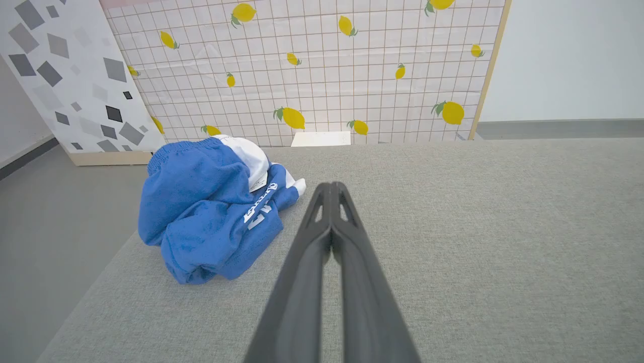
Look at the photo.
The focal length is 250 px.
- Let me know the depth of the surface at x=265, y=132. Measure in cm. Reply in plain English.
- From where the picture was taken, the surface at x=265, y=132 is about 97.7 cm away.
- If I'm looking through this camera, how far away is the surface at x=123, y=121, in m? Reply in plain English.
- In this image, the depth of the surface at x=123, y=121 is roughly 0.986 m.
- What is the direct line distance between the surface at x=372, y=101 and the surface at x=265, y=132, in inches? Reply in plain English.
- The vector from the surface at x=372, y=101 to the surface at x=265, y=132 has a length of 16.8 in.
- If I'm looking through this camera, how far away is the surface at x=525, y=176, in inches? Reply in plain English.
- From the lens, the surface at x=525, y=176 is about 12.8 in away.
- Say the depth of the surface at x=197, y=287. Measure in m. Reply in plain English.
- The surface at x=197, y=287 has a depth from the camera of 0.240 m.
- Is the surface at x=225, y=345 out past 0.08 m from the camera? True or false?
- True
